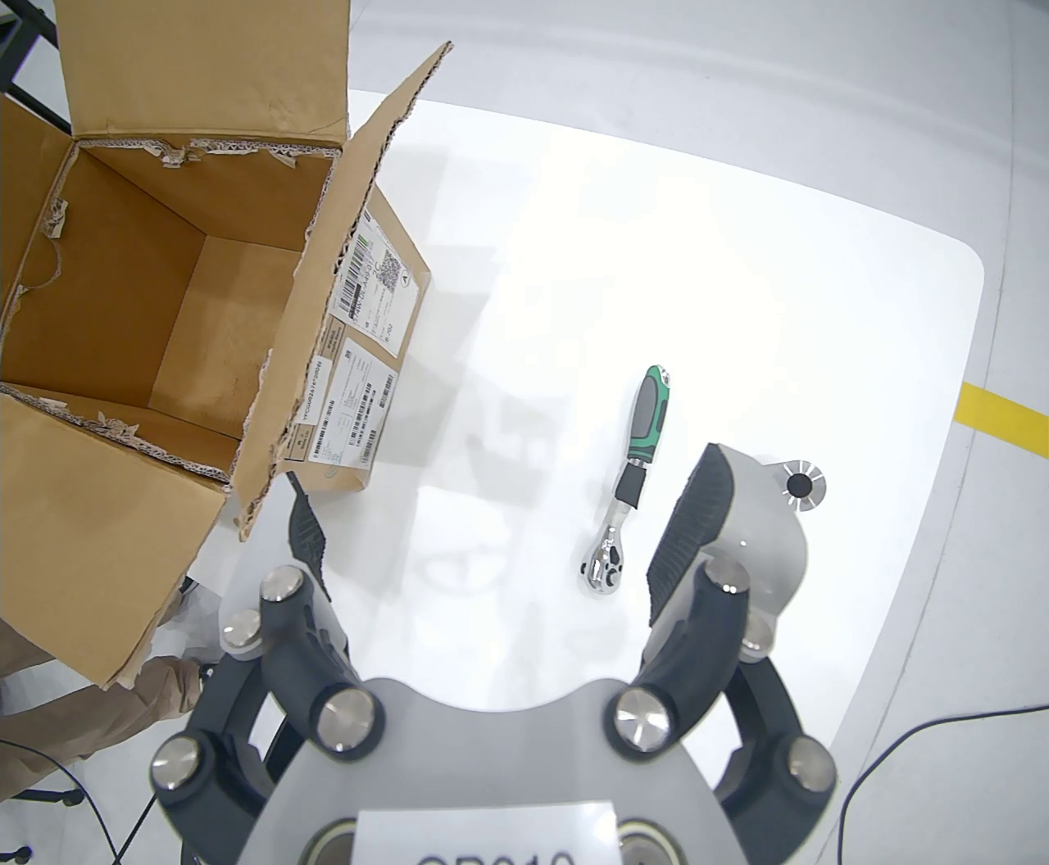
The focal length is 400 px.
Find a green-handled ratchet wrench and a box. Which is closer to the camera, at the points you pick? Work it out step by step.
Green-handled ratchet wrench: pixel (602, 568), depth: about 33.8 cm
Box: pixel (216, 287), depth: about 43.3 cm
Depths: 33.8 < 43.3
Closer to the camera: green-handled ratchet wrench
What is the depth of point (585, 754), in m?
0.053
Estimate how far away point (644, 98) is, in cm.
108.8
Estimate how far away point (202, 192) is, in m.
0.347
